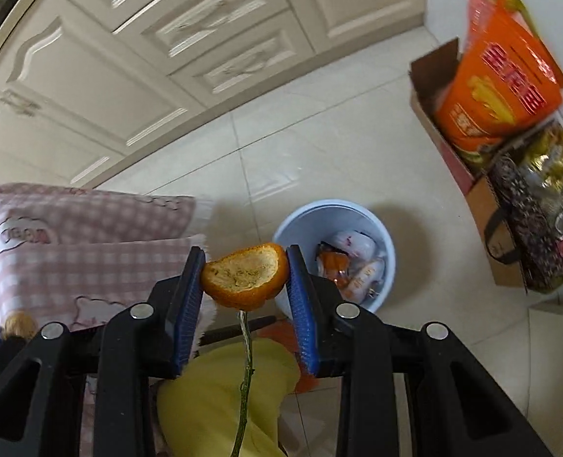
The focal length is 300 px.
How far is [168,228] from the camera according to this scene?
1.435ft

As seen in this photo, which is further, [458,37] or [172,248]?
[458,37]

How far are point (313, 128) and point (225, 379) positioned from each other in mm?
748

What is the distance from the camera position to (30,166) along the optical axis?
901 millimetres

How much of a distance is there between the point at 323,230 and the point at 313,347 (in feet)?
2.130

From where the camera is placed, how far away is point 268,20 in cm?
65.0

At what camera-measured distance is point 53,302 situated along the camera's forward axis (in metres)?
0.230

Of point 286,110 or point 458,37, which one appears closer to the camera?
point 458,37

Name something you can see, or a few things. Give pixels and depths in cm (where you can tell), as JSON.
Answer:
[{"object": "bin", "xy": [293, 219], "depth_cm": 58.7}, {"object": "thin twig", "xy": [244, 390]}]

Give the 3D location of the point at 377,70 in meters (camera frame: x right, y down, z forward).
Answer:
(0.321, -0.484, 0.833)

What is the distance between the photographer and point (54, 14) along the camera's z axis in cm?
40.9

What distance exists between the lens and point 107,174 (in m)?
1.157

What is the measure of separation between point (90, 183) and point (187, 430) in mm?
1247

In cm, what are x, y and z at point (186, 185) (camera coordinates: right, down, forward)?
(-33.9, -15.0, 103.9)

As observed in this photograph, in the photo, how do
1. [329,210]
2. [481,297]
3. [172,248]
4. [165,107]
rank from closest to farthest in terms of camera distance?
[172,248], [329,210], [481,297], [165,107]

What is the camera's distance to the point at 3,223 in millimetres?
234

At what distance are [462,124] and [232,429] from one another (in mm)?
722

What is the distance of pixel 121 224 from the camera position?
1.230 feet
